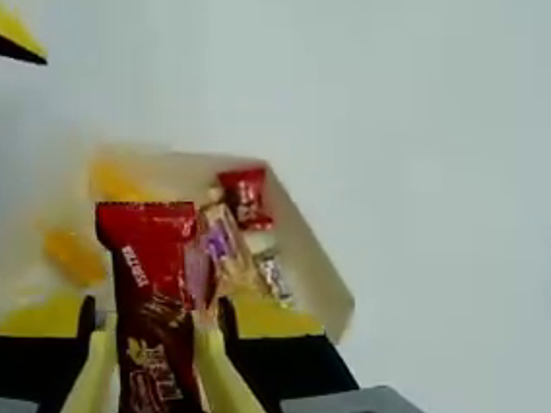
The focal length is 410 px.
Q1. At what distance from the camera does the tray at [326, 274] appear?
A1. 257mm

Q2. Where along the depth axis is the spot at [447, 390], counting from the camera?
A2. 273mm

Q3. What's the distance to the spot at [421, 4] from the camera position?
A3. 488mm

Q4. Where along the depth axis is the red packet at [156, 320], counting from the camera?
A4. 133mm

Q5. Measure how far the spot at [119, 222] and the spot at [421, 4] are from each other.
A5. 513mm

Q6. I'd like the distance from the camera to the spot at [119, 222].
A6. 139mm

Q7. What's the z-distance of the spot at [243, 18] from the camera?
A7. 382mm

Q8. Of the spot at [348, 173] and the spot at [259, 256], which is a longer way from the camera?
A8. the spot at [348, 173]

